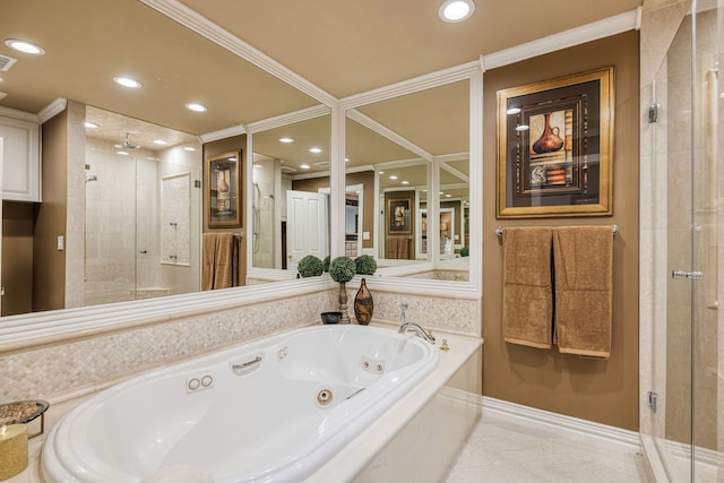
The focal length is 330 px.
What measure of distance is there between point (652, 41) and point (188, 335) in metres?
2.87

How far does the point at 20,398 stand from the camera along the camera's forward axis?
1.20m

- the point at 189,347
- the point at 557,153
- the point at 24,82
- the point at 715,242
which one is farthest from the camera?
the point at 557,153

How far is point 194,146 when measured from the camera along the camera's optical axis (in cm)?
186

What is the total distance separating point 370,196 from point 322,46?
124 centimetres

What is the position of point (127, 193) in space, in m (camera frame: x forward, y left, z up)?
(1.56, 1.10, 0.22)

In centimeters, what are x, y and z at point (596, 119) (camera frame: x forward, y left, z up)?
(193, -136, 71)

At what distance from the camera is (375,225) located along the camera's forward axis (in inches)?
116

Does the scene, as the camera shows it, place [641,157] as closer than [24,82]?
No

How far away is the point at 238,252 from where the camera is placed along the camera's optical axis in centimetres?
210

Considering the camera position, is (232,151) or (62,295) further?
(232,151)

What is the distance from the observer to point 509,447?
1899mm

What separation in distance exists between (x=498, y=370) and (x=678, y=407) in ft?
3.03

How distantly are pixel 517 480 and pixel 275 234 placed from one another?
206cm

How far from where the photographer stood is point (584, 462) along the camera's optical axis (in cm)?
177

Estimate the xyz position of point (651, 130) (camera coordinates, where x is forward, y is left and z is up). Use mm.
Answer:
(1769, -1535, 589)

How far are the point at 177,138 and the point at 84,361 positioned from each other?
44.1 inches

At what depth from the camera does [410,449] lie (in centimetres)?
126

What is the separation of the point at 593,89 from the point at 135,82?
2.46 metres

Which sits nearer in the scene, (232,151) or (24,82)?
(24,82)

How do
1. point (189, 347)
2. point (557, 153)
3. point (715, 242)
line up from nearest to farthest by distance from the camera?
1. point (715, 242)
2. point (189, 347)
3. point (557, 153)

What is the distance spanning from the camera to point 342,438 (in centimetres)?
104

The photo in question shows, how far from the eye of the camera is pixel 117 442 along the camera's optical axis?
122 cm
